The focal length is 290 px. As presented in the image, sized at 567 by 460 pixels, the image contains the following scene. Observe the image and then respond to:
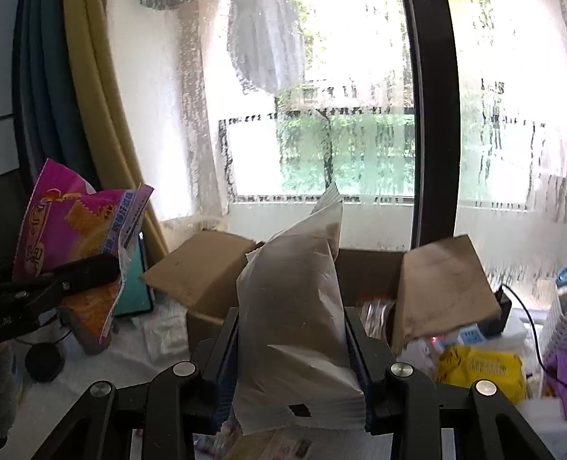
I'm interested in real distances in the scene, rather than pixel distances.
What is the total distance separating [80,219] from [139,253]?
441 millimetres

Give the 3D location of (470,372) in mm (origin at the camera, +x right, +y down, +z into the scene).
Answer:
(229, 175, 271)

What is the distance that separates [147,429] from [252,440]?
290 millimetres

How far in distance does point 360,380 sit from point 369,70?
0.522 meters

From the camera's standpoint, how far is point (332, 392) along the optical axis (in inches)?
3.03

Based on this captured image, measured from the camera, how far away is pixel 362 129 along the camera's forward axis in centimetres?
51.6

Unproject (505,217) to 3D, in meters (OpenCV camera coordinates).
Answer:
(0.408, -0.027, 0.421)

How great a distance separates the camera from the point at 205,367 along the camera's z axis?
0.080 meters

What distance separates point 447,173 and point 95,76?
64.6cm

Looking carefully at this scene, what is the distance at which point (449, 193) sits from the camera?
17.01 inches

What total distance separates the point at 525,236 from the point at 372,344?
0.544 m

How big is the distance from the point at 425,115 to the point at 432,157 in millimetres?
72

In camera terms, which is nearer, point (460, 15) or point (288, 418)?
point (288, 418)

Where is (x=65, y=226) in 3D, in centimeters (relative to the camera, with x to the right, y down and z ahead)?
(-13.4, -0.3, 14.2)

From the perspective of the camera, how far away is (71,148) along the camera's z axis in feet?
1.538

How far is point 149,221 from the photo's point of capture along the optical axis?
21.41 inches

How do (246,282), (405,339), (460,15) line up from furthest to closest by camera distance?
(460,15) > (405,339) > (246,282)

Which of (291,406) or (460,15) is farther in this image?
(460,15)

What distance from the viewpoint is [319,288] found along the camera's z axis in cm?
10.0

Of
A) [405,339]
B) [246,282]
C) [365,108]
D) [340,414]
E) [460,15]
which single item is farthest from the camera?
[365,108]

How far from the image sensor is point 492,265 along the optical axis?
45.9 cm

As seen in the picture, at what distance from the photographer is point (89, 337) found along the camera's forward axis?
423 millimetres

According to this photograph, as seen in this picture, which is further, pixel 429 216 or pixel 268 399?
pixel 429 216
